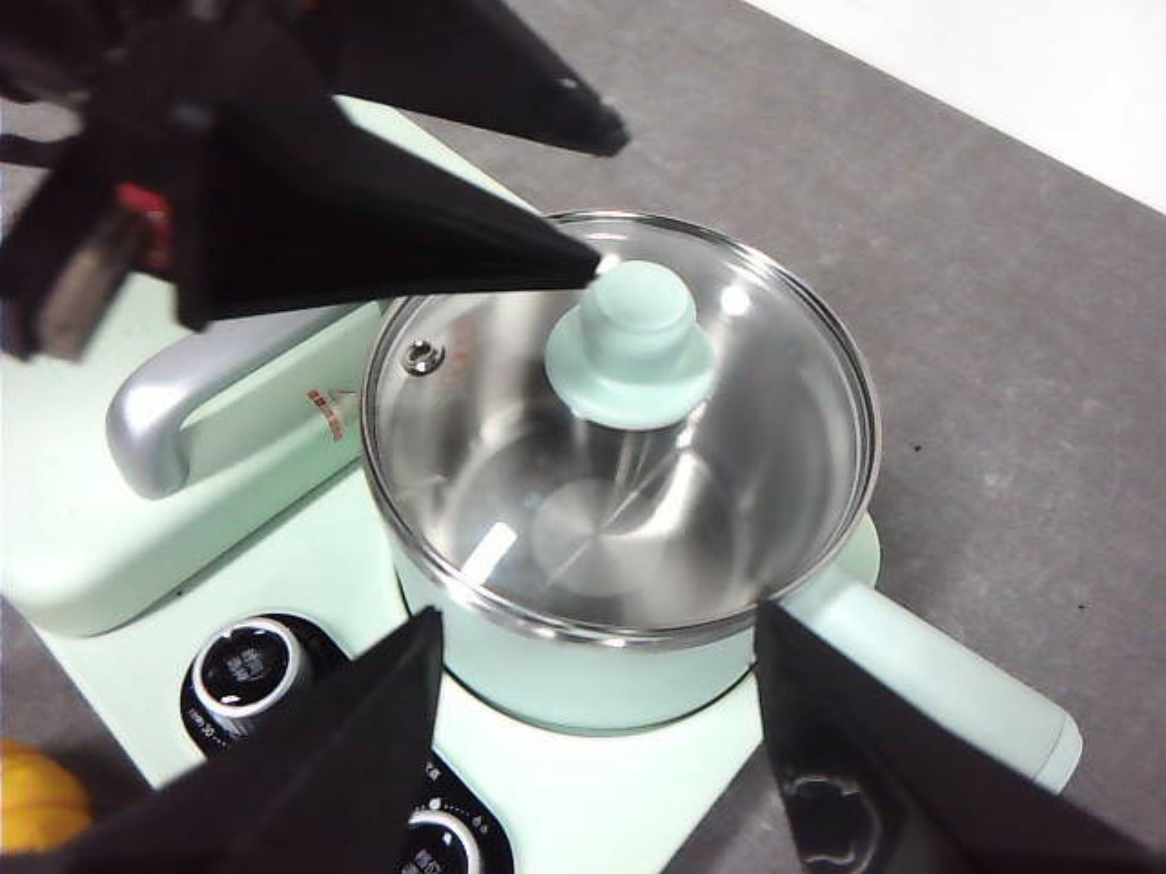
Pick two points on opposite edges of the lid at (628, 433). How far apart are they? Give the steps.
True size ≈ 15.4 cm
Edges: (410, 551), (838, 320)
Size in the image = √((838 − 410)² + (551 − 320)²) = 486 px
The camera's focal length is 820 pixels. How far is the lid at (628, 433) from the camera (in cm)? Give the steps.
Distance = focal length × true size ÷ size in the image = 820 × 15.4 ÷ 486 = 26.0 cm
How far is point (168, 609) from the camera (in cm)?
29.3
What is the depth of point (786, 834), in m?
0.319
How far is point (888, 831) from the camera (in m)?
0.078
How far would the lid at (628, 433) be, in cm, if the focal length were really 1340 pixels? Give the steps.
Distance = focal length × true size ÷ size in the image = 1340 × 15.4 ÷ 486 = 42.5 cm
